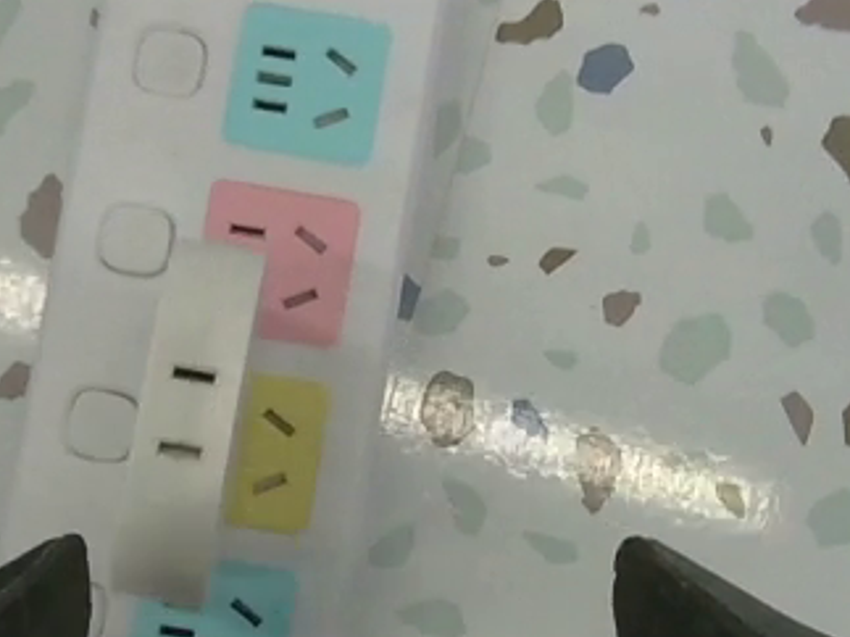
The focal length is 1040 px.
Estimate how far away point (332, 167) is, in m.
0.232
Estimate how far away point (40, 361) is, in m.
0.227
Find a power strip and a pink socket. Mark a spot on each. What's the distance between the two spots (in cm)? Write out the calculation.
Power strip: at (259, 114), depth ≈ 23.2 cm
Pink socket: at (303, 232), depth ≈ 23.1 cm
Difference across the image ≈ 2.9 cm
Depth difference = 23.2 − 23.1 = 0.1 cm
Distance = √(difference across the image² + depth difference²) = √(2.9² + 0.1²) = 2.9 cm
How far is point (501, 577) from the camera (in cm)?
26.0
